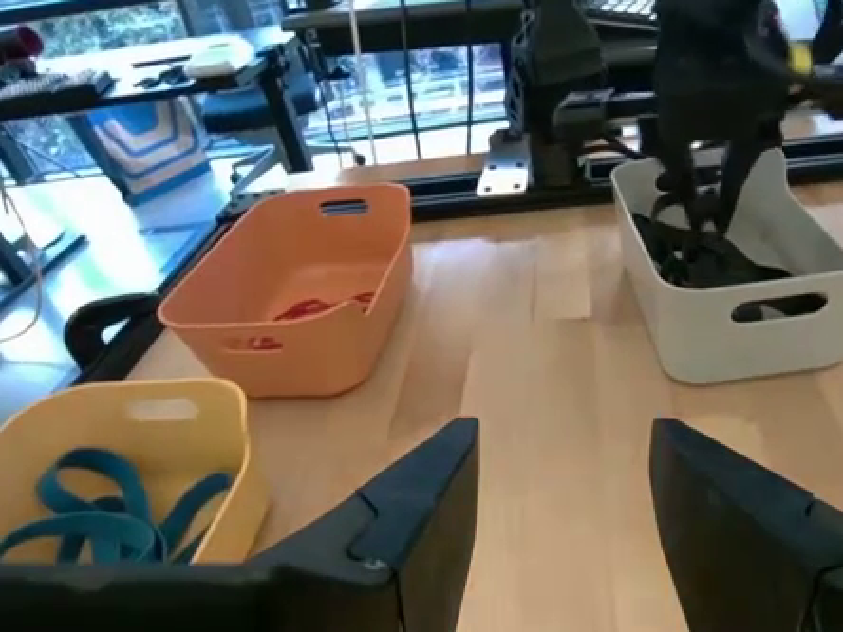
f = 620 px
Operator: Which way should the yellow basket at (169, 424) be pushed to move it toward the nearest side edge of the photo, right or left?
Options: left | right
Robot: left
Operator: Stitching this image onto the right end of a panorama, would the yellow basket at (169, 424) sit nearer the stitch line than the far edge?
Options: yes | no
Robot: yes
